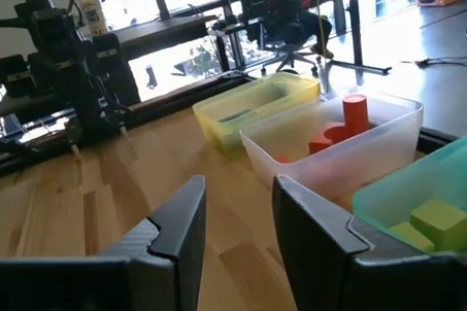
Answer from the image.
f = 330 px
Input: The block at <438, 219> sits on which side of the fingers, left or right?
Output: right
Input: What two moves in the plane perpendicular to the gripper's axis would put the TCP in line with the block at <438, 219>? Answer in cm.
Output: right 17.2, down 10.4
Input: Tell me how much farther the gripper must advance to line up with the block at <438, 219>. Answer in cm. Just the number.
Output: 12.8
